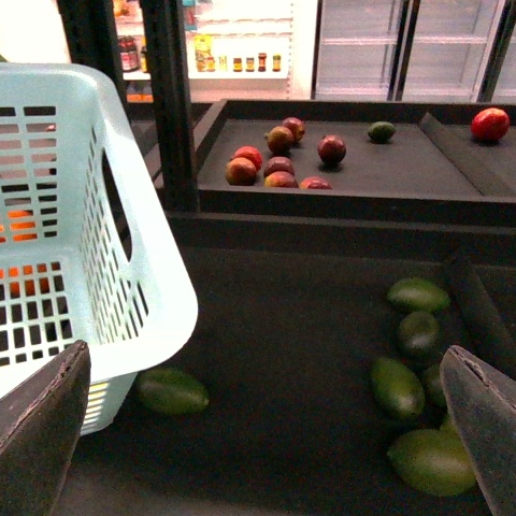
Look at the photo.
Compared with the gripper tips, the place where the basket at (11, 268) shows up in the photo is higher.
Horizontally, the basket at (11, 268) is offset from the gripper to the left.
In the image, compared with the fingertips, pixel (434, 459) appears lower.
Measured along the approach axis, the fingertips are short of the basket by 30.0 cm.
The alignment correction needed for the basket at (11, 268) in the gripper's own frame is 23.5 cm to the left and 15.4 cm down.
